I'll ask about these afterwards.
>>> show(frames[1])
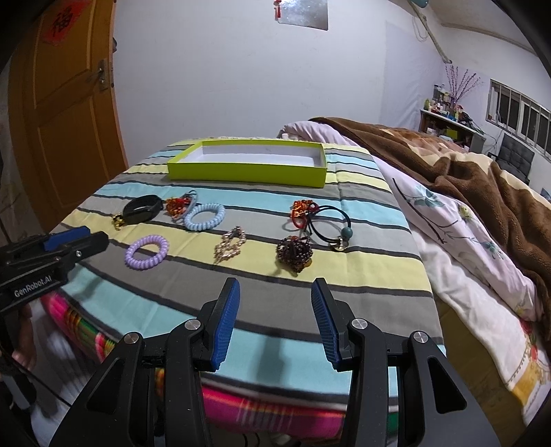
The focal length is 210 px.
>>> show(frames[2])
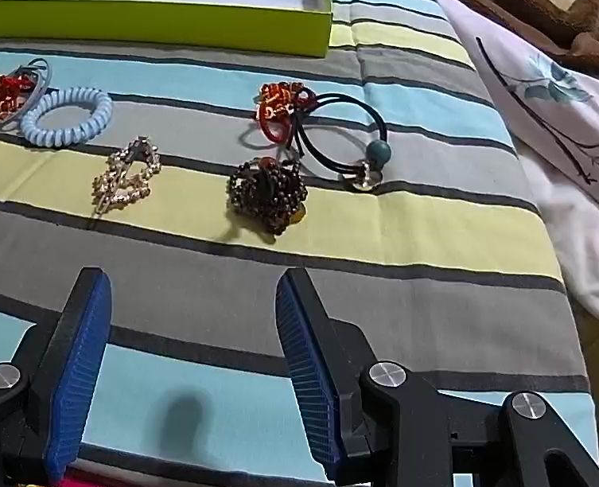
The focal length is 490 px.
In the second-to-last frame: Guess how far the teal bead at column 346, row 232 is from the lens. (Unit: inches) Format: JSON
{"value_in": 8.7}
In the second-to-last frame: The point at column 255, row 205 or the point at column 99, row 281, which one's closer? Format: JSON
{"value": "point at column 99, row 281"}
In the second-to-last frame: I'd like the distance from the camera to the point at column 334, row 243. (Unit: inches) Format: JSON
{"value_in": 8.7}
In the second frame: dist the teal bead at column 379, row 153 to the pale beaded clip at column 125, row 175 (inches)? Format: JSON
{"value_in": 5.0}
